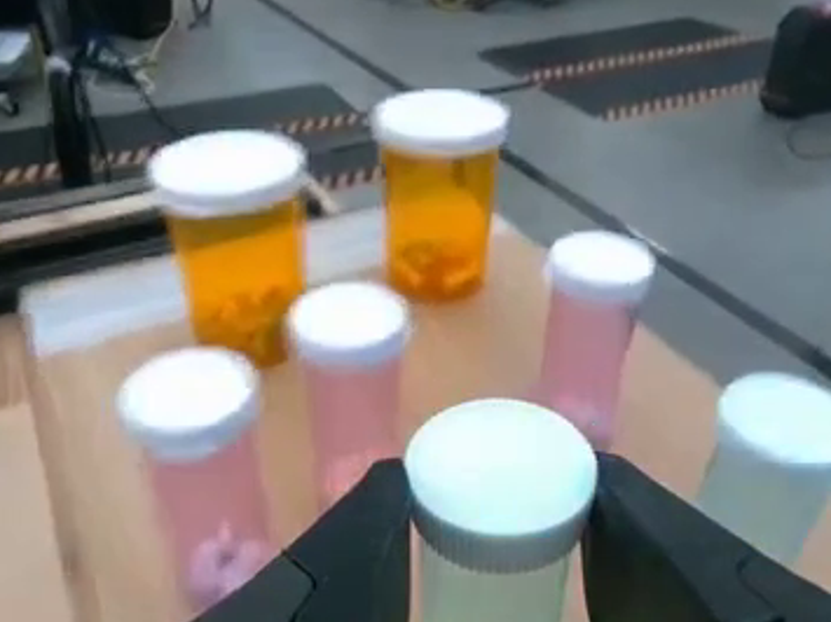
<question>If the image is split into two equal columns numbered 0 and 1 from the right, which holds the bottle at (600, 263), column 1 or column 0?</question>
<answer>column 0</answer>
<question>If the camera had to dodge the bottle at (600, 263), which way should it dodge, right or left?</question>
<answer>left</answer>
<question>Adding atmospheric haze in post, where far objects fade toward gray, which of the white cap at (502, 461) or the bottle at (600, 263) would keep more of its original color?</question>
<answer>the white cap</answer>
